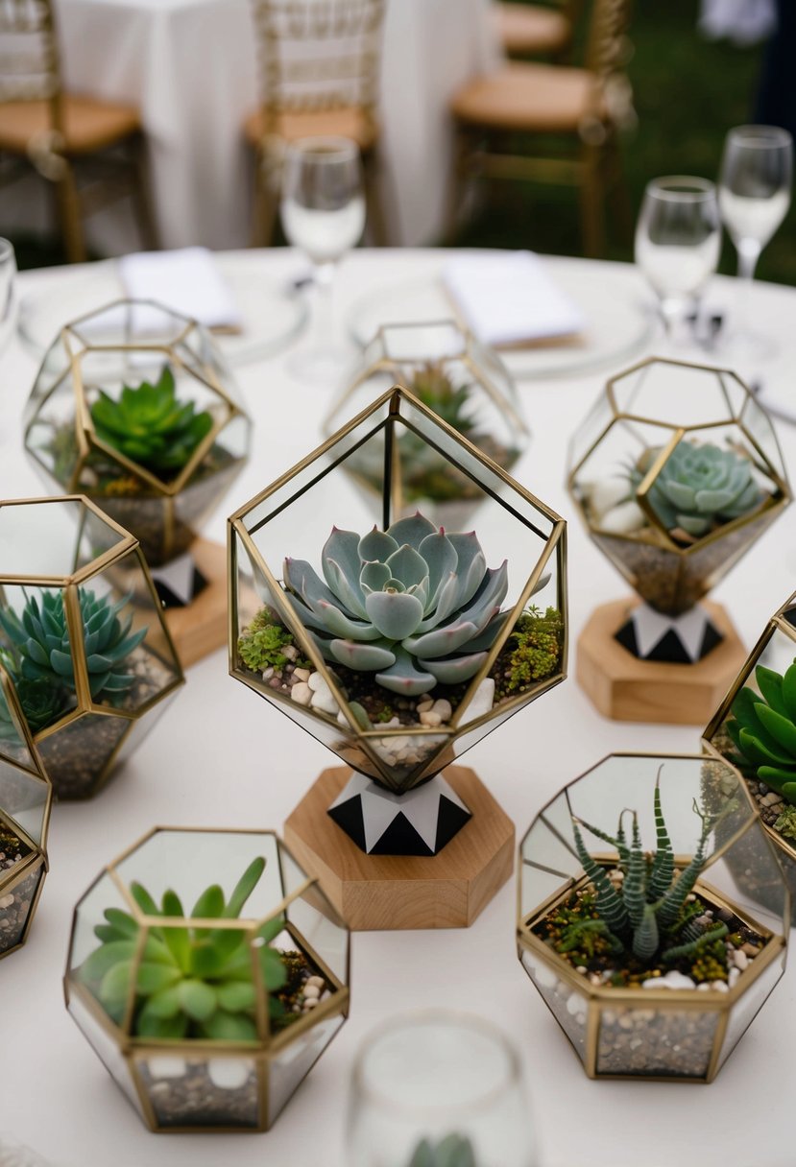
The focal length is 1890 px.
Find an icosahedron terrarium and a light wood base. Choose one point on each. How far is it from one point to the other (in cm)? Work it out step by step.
Icosahedron terrarium: pixel (394, 627), depth ≈ 93.6 cm
Light wood base: pixel (406, 875), depth ≈ 96.2 cm
Gap across the image ≈ 12.7 cm
Depth gap = 96.2 - 93.6 = 2.6 cm
Distance = sqrt(gap across the image^2 + depth gap^2) = sqrt(12.7^2 + 2.6^2) = 13.0 cm
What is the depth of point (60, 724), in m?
0.992
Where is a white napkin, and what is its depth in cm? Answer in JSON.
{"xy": [510, 297], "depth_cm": 148.8}
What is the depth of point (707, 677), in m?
1.088
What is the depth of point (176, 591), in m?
1.151
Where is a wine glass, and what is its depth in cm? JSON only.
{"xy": [324, 233], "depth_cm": 147.3}
